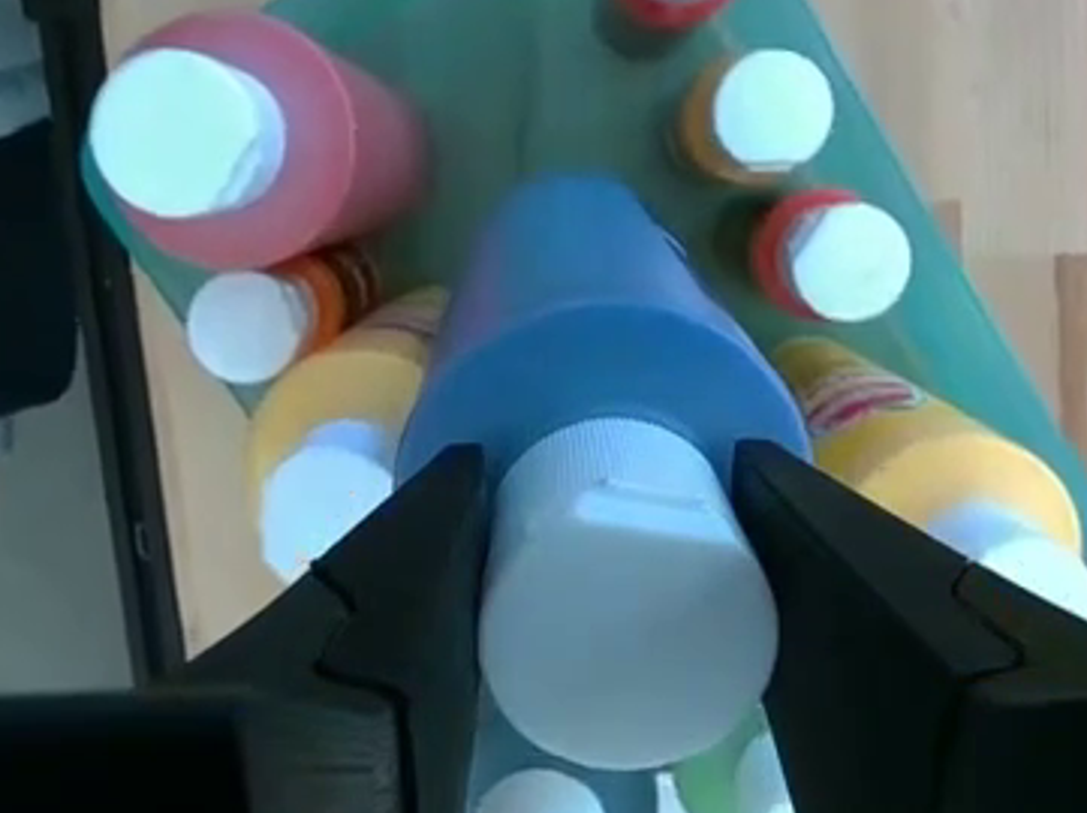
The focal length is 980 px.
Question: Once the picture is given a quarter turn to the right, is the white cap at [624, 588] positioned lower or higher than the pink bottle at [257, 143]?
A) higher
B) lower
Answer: B) lower

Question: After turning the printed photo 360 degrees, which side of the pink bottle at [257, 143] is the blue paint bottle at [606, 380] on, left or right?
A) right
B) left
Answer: A) right

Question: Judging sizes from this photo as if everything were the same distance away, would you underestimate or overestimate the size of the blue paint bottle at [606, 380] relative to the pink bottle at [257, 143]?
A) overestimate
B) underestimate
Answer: A) overestimate

